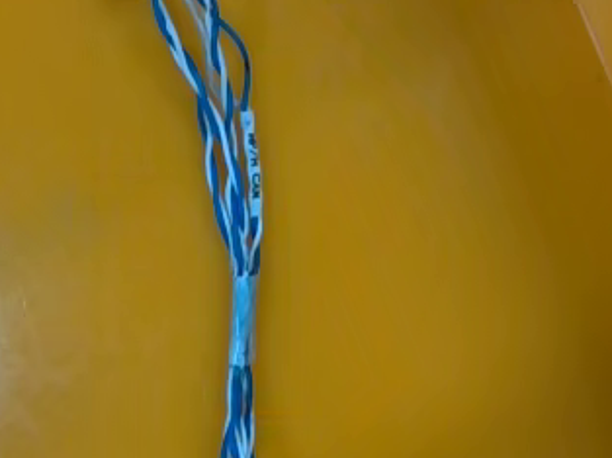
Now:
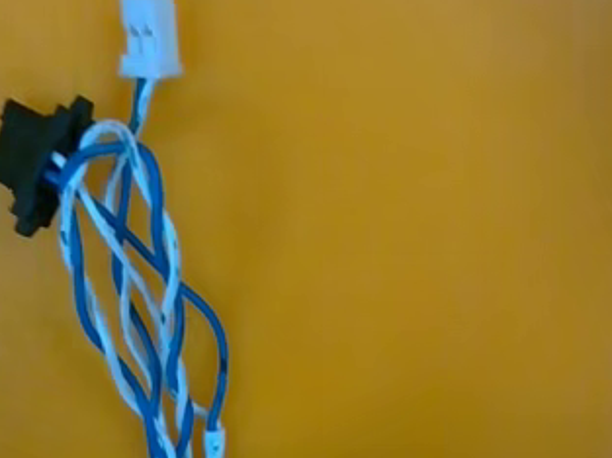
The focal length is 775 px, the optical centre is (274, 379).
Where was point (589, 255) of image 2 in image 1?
[481, 401]
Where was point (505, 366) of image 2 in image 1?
out of view
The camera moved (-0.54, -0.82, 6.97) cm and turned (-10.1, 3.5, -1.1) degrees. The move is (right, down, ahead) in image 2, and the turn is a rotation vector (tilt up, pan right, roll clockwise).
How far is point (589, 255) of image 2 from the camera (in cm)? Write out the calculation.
Same point in image 1: (481, 401)
Lens distortion: small
Corrected for the turn = (481, 401) rotated by (10.1, -3.5, 1.1) degrees = (434, 268)
Disparity in x = 434 - 589 = -155 px
Pixels from centre = 434 - 274 = 160 px
Depth = (focal length * move right - pixels from centre * move ahead) / disparity = (775 * (-0.54) - 160 * 6.97) / (-155) = (-418.5 - 1115.2) / (-155) = -1533.7 / (-155) = 9.9 cm
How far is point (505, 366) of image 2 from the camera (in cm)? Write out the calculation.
Same point in image 1: out of view, so can't triangulate
Depth: about 10.2 cm
